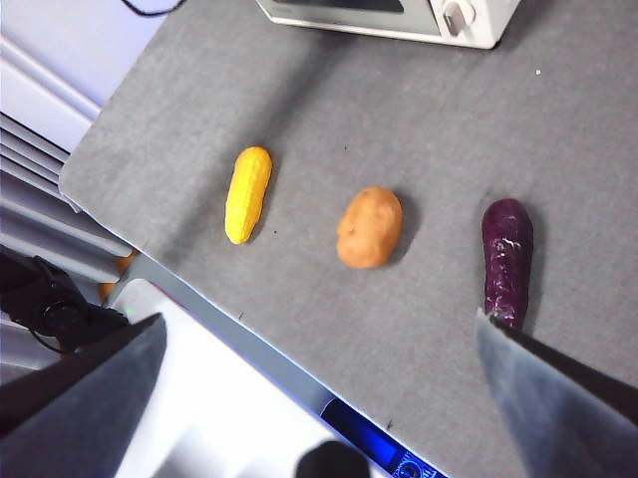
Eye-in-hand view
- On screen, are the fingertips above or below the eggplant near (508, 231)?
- below
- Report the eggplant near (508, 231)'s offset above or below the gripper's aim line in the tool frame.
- down by 6.8 centimeters
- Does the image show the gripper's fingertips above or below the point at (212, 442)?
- above
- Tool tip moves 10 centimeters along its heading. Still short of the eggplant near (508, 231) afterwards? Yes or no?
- yes
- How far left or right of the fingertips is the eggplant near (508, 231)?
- right by 16.4 centimeters
